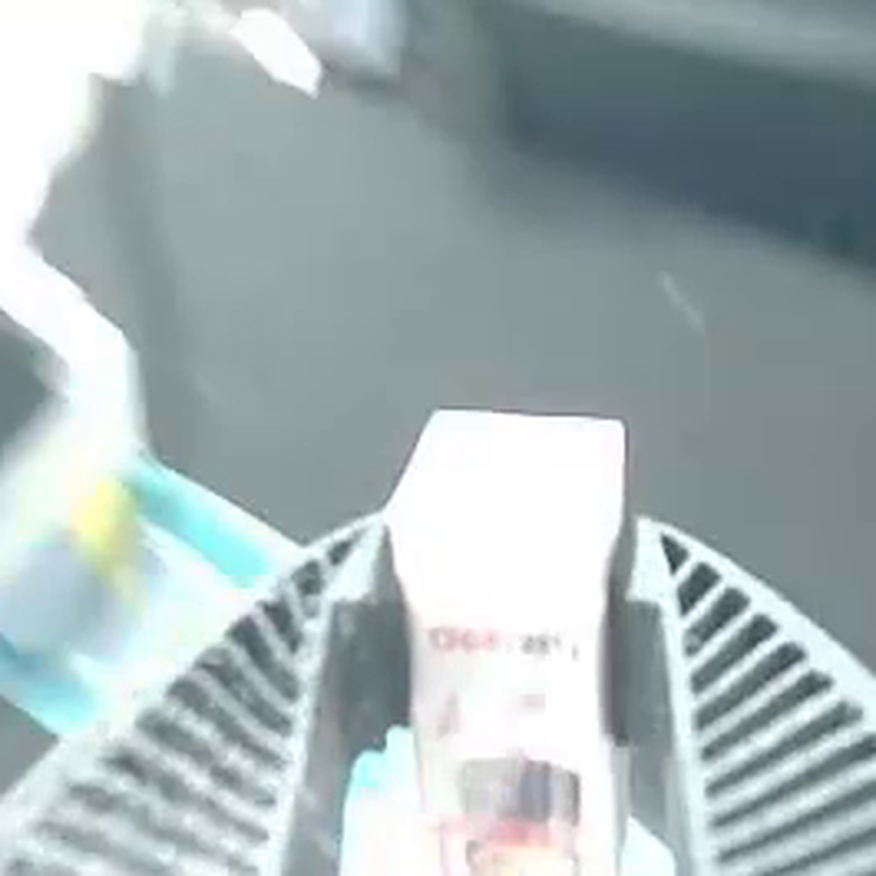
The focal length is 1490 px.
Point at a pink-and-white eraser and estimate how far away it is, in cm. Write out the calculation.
Location: (507, 742)
Edges: (416, 742), (614, 744)
Span in the image = sqrt((614 - 416)^2 + (744 - 742)^2) = 198 px
True span: about 1.7 cm
Depth = focal length * true span / span in the image = 1490 * 1.7 / 198 = 12.8 cm
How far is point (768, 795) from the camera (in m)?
0.095
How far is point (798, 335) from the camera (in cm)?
52.3
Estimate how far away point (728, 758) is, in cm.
9.8
